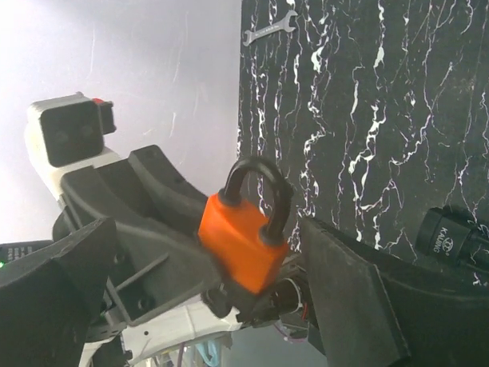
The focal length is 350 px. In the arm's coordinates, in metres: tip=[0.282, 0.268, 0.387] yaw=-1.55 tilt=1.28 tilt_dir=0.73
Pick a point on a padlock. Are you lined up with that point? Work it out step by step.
Padlock: at (241, 237)
Going straight down, the gripper lands at: (217, 217)
Error right in the image ~ 0.012 m
Error up in the image ~ -0.007 m
Image right, in the arm's axes = (cos(yaw), sin(yaw)) = (cos(-1.55), sin(-1.55)) = (0.021, -1.000)
Image up, in the arm's axes = (-sin(yaw), cos(yaw)) = (1.000, 0.021)
Move = error right * image right + error up * image up = 0.012 * (0.021, -1.000) + (-0.007) * (1.000, 0.021) = (-0.007, -0.012) m
Goal = tip + move = (0.282, 0.268) + (-0.007, -0.012) = (0.275, 0.256) m
Distance to move = sqrt((-0.007)**2 + (-0.012)**2) = 0.014 m
Lined up (within 0.02 m)? 0.014 < 0.02, so yes
